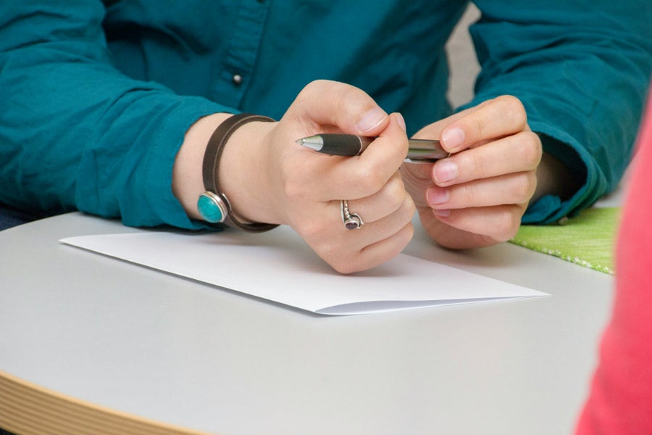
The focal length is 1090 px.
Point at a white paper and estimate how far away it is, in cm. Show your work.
Pixel: (299, 270)
Endpoints: (64, 241), (542, 292)
Span in pixels = √((542 - 64)² + (292 - 241)²) = 481 px
True span ≈ 25.9 cm
Depth = focal length × true span / span in pixels = 1090 × 25.9 / 481 = 58.7 cm
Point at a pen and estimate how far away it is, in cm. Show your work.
Pixel: (363, 141)
Endpoints: (296, 140), (450, 154)
Span in pixels = √((450 - 296)² + (154 - 140)²) = 155 px
True span ≈ 7.8 cm
Depth = focal length × true span / span in pixels = 1090 × 7.8 / 155 = 54.9 cm
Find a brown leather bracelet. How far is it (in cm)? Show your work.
Pixel: (213, 191)
Endpoints: (223, 222), (226, 119)
Span in pixels = √((226 - 223)² + (222 - 119)²) = 103 px
True span ≈ 6.1 cm
Depth = focal length × true span / span in pixels = 1090 × 6.1 / 103 = 64.6 cm
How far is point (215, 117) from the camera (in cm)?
67.6
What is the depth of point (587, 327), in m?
0.53
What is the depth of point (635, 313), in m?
0.33
